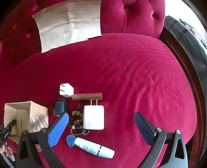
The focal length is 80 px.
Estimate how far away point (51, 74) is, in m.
0.222
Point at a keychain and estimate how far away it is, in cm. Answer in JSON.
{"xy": [77, 121], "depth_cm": 15.6}
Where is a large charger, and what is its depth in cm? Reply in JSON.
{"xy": [93, 118], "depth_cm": 14.8}
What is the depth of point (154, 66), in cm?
22.2
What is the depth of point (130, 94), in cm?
19.0
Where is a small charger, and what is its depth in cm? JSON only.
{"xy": [66, 90], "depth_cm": 17.0}
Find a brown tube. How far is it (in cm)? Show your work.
Position in the image: (87, 96)
Endpoints: (71, 97), (102, 96)
Span in pixels = sqrt((102 - 71)**2 + (97 - 96)**2) = 31 px
Real span ~ 7.2 cm
Distance from the camera = focal length * real span / span in pixels = 80 * 7.2 / 31 = 18.6 cm
